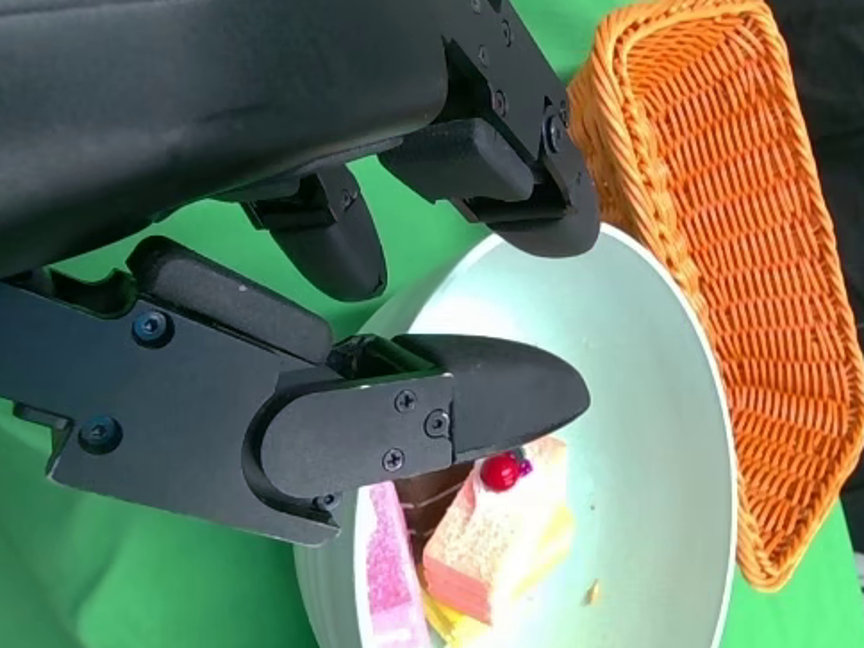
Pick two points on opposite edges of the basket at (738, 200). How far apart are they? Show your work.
True size ≈ 30.1 cm
Edges: (656, 0), (801, 556)
Size in the image = sqrt((801 - 656)^2 + (556 - 0)^2) = 575 px
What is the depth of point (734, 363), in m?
0.472
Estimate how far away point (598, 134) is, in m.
0.336
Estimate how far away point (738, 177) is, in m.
0.450
